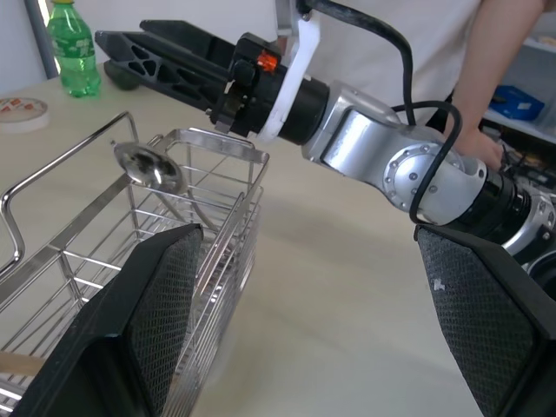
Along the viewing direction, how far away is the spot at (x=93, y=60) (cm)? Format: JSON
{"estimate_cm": 58.1}
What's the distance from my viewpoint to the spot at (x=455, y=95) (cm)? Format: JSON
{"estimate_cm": 63.5}
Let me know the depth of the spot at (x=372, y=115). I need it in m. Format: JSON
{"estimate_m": 0.218}
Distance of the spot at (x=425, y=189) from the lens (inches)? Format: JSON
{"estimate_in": 8.7}
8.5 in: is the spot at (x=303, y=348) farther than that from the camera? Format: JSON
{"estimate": true}
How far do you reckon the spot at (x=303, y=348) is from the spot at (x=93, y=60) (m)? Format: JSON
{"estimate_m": 0.582}
